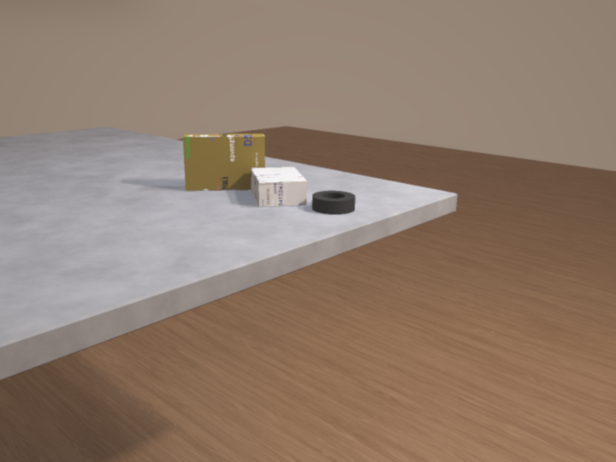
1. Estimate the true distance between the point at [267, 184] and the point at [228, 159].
11.6 cm
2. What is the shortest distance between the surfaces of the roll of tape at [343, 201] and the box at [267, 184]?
1.1 cm
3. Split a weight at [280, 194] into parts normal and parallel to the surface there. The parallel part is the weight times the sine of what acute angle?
90 degrees
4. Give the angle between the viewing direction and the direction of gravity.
72 degrees
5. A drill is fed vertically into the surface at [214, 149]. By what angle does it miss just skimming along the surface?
0 degrees
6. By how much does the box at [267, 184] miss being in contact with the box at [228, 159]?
0.5 cm
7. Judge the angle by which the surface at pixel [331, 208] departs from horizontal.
90 degrees
